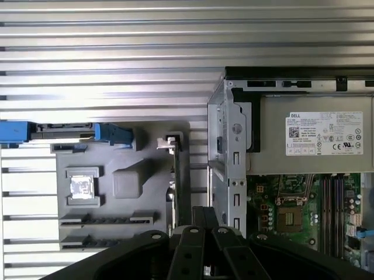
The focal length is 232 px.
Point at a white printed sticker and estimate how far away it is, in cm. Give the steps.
Position in the image: (322, 133)
Opposite edges: (285, 133), (362, 133)
Size in the image = 362 - 285 = 77 px
Real size ≈ 7.7 cm
Distance = focal length × real size / size in the image = 232 × 7.7 / 77 = 23.2 cm
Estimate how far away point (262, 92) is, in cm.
21.3
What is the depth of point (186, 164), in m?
0.377
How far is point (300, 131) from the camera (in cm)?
22.4
